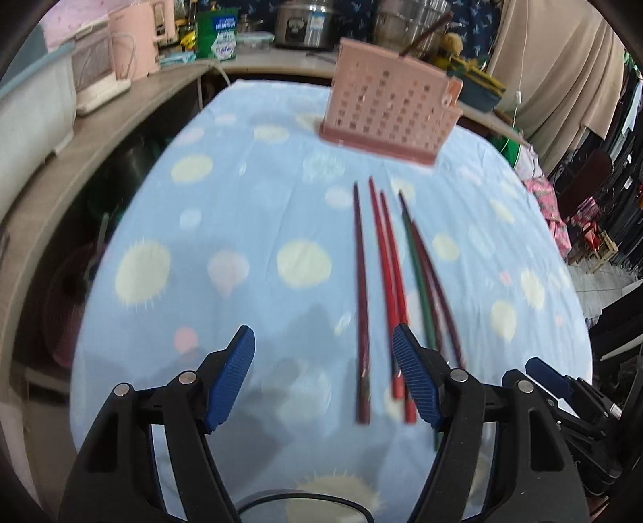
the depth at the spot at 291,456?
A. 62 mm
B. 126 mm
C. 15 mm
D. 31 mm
B
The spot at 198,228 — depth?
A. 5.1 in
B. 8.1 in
B
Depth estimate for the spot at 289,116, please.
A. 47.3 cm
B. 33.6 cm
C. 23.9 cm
B
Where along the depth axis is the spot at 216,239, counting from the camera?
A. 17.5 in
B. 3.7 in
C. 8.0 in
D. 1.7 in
C
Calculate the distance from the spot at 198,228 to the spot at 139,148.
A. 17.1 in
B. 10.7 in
A
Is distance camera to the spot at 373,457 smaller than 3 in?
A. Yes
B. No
B
